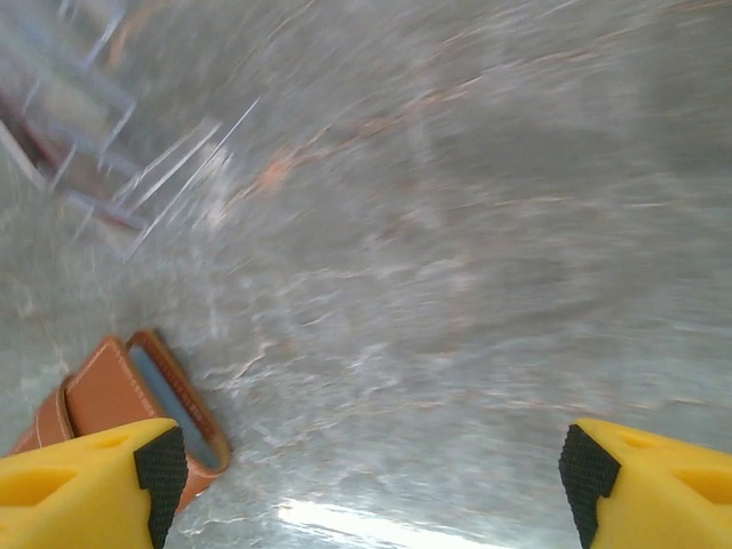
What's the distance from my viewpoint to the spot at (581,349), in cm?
14.8 centimetres
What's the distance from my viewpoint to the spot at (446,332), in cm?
16.3 centimetres
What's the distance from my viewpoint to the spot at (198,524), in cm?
19.4 centimetres
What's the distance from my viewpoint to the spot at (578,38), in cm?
15.2 centimetres
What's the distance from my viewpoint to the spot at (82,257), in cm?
22.0 centimetres
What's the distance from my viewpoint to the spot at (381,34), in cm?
17.4 centimetres
